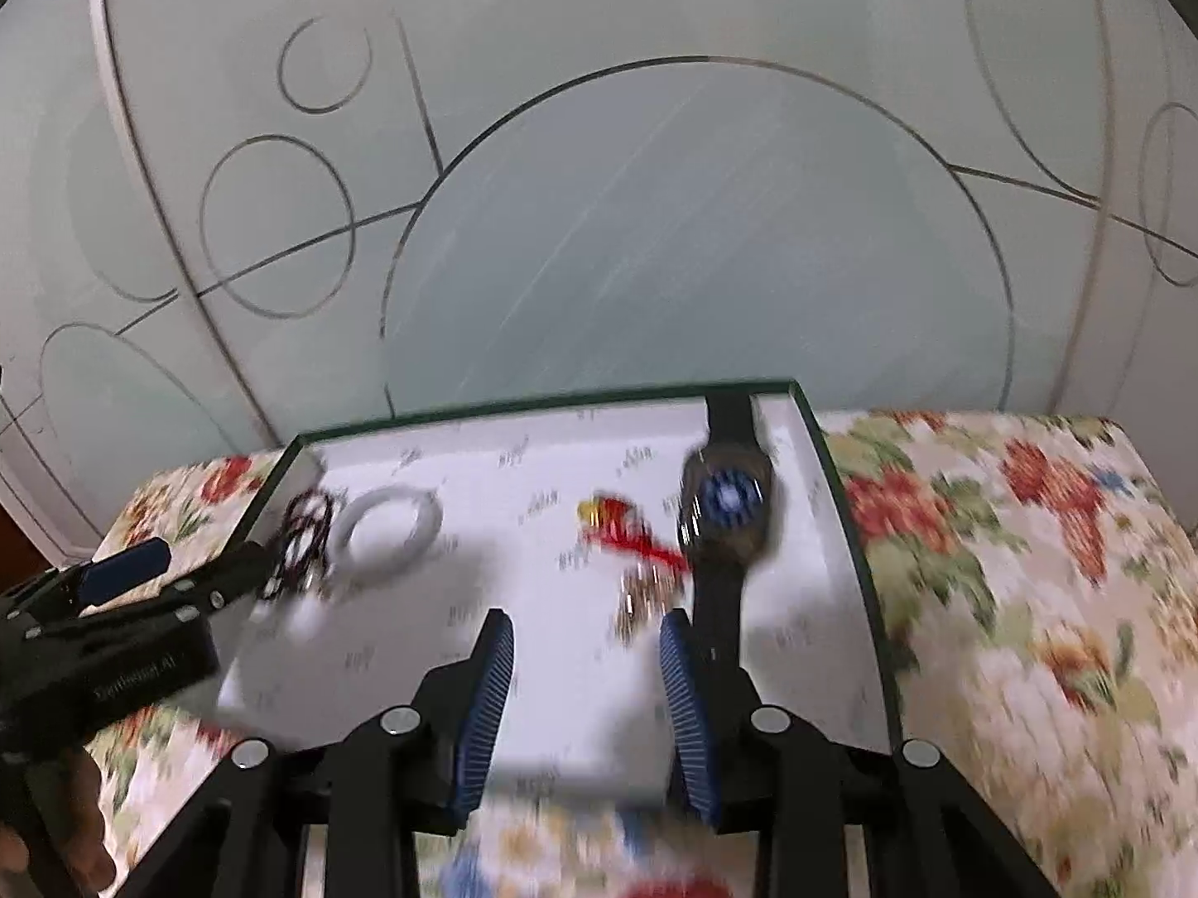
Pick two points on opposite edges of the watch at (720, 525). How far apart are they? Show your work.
Physical size ≈ 3.9 cm
Edge pixels: (678, 522), (768, 530)
Size in pixels = √((768 - 678)² + (530 - 522)²) = 90 px
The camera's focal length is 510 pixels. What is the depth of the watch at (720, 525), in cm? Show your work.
Depth = focal length × physical size / size in pixels = 510 × 3.9 / 90 = 22.1 cm
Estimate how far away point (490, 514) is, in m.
0.276
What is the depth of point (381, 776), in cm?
6.3
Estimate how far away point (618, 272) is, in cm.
29.1
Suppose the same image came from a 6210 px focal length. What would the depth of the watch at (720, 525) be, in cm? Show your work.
Depth = focal length × physical size / size in pixels = 6210 × 3.9 / 90 = 269.1 cm
